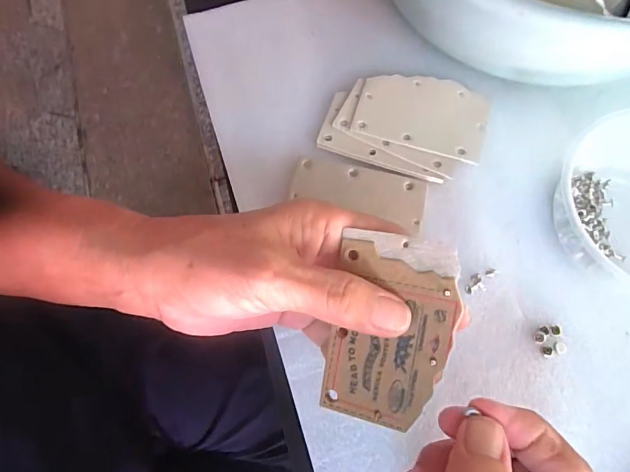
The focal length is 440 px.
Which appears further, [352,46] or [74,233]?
[352,46]

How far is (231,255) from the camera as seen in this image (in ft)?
0.592

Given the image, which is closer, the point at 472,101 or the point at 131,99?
the point at 472,101

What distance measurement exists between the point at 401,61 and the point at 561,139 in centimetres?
11.8

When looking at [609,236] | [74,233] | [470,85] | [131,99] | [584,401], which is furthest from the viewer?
[131,99]

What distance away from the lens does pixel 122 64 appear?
1.211 metres

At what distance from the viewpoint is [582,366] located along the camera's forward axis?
0.809 feet

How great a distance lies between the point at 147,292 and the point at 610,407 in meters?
0.252

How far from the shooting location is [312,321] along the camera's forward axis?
0.770 ft

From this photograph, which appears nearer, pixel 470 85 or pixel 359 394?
pixel 359 394

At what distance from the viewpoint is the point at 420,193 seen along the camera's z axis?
0.910 ft

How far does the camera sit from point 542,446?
0.166 meters

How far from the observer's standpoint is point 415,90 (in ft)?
0.973

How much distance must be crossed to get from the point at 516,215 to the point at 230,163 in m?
0.184

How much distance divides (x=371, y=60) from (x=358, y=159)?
75 mm

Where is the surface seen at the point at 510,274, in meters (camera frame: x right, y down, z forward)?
(0.118, 0.023, 0.263)

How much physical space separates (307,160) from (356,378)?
14.4cm

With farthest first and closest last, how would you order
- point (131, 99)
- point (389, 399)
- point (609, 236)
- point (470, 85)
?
point (131, 99), point (470, 85), point (609, 236), point (389, 399)

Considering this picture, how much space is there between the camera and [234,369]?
0.387m

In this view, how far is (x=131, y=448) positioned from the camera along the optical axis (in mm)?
348

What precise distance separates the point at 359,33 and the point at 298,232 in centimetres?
18.9

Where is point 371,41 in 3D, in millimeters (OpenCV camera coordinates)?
(40, -137, 309)

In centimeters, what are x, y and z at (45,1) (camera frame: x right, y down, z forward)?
(-77.1, -67.2, 127.3)
